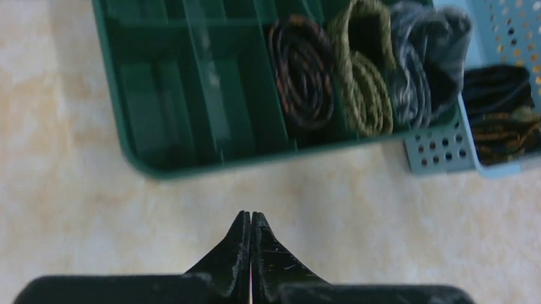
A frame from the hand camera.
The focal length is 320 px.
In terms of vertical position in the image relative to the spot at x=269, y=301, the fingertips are further up.
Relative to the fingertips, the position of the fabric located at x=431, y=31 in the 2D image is higher.
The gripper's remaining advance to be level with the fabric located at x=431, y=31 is 214 millimeters.
